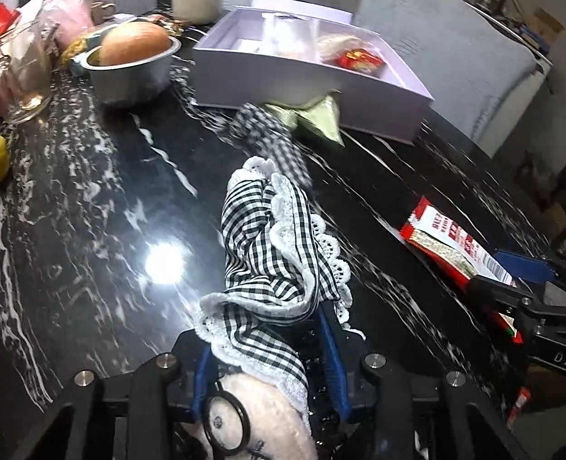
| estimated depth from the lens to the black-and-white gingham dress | 97 mm. |
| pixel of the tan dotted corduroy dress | No tan dotted corduroy dress in view. |
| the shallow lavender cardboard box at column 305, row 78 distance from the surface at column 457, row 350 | 235 mm. |
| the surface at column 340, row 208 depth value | 191 mm. |
